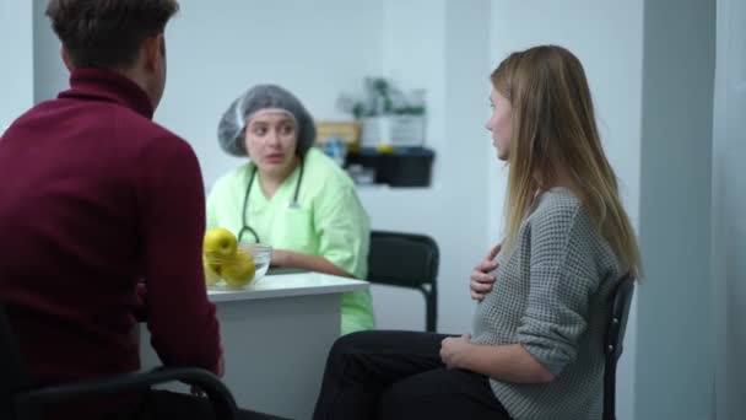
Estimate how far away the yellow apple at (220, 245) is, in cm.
312.8
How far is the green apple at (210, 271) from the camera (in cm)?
316.4
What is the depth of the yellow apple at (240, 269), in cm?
314.7
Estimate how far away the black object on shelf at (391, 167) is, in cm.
571.5
